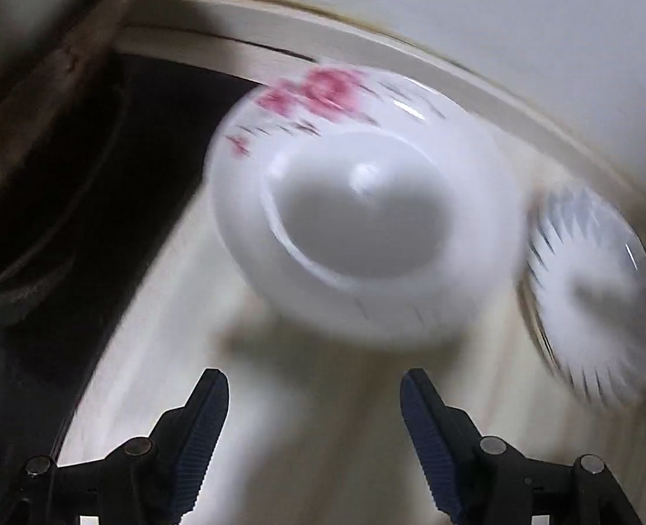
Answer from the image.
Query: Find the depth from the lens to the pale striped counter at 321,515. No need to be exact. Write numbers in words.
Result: one hundred seventy-five millimetres
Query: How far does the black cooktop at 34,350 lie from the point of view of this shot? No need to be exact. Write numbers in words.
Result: one hundred seventy-nine millimetres
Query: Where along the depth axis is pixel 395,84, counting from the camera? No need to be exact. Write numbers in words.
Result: two hundred fifty-five millimetres
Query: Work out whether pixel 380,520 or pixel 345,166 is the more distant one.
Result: pixel 345,166
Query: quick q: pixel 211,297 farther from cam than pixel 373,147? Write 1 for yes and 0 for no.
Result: 0
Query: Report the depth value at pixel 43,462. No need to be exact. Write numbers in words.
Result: fifty-six millimetres
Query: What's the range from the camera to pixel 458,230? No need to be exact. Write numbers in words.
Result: two hundred fifty millimetres
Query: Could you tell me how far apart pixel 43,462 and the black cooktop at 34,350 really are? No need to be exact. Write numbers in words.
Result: one hundred seventy-seven millimetres
